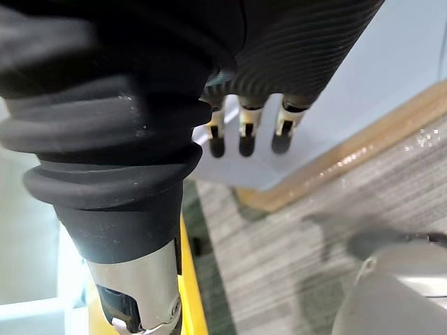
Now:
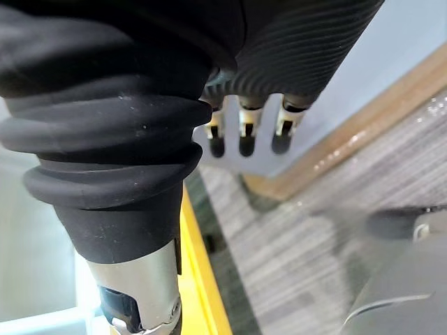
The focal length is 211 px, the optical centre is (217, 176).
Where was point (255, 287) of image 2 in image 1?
[236, 294]
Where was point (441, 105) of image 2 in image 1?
[428, 136]
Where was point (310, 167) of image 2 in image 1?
[300, 184]
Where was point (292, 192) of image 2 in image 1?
[281, 205]
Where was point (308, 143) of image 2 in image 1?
[300, 161]
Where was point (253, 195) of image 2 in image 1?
[242, 204]
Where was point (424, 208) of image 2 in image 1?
[404, 235]
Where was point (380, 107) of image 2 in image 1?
[371, 134]
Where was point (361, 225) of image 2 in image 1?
[343, 244]
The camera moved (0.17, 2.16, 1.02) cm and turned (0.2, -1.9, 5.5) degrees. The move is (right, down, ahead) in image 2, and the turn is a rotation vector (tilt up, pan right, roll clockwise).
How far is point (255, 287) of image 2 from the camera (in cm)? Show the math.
Match in image 1: (236, 294)
Lens distortion: small
Without the rotation = (236, 294) rotated by (-0.2, 1.9, -5.5) degrees = (254, 293)
Disparity in y = 293 - 287 = 6 px, too small to triangulate
Depth by eye ≈ 64.7 cm
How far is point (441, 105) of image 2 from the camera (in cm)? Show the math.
Match in image 1: (428, 136)
Lens distortion: too large to triangulate
Depth by eye ≈ 45.0 cm
